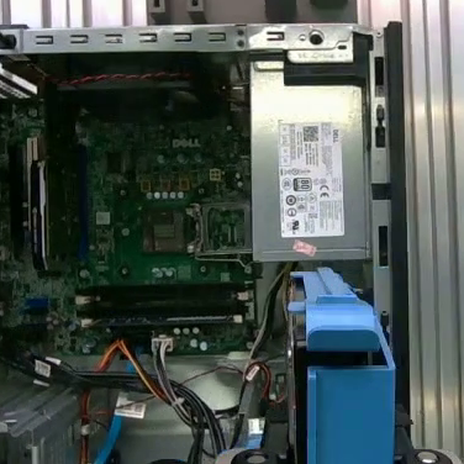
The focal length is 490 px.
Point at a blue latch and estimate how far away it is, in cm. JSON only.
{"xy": [348, 397], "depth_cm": 11.1}
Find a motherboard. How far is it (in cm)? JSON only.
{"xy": [126, 214], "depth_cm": 46.8}
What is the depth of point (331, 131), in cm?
33.2
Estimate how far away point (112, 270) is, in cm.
46.7
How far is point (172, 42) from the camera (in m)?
0.315
